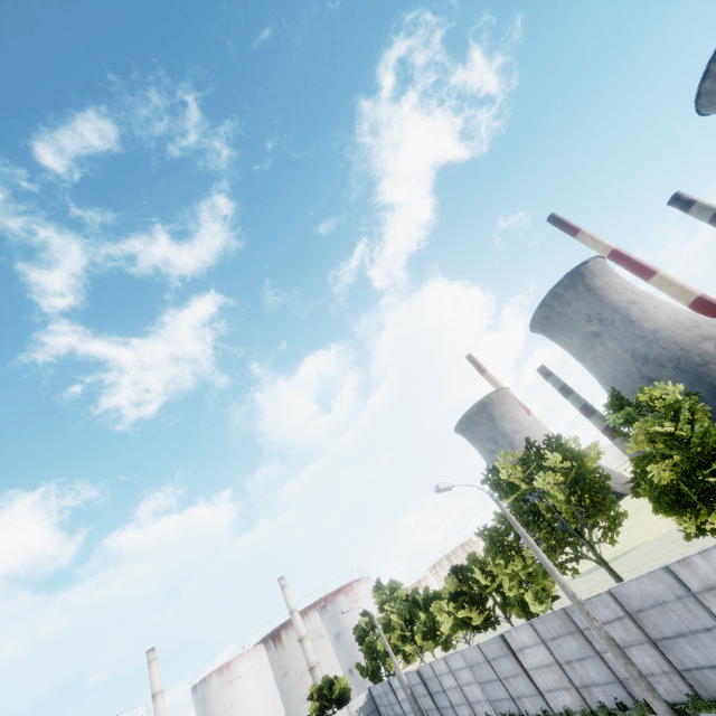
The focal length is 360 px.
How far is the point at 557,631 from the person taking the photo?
16.7 m

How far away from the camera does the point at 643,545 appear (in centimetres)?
3634

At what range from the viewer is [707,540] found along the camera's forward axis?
84.1 feet

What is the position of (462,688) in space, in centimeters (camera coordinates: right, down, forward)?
(720, 2274, 2462)

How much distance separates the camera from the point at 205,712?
58.9 meters

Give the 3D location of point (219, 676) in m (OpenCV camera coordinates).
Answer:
(-23.47, 54.07, 60.81)

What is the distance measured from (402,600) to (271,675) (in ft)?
161

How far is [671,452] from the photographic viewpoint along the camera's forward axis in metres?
12.5

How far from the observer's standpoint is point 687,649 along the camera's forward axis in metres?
12.2

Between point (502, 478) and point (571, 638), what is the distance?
716cm

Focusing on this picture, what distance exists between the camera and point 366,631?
45.9 meters

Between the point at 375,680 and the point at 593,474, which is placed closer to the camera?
the point at 593,474

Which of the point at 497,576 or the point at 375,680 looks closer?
the point at 497,576

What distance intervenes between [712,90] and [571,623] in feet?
297

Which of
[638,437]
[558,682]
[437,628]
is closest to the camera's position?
[638,437]

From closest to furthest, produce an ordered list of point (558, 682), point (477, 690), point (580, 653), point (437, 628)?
point (580, 653)
point (558, 682)
point (477, 690)
point (437, 628)

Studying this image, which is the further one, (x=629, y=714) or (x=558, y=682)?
(x=558, y=682)

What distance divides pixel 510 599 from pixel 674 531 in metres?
20.9

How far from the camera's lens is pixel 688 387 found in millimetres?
68000

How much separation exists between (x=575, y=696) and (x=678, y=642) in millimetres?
7284

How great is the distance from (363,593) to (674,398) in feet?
255

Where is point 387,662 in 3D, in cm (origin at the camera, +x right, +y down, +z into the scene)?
(281, 2893, 3397)

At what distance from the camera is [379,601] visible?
37281 mm
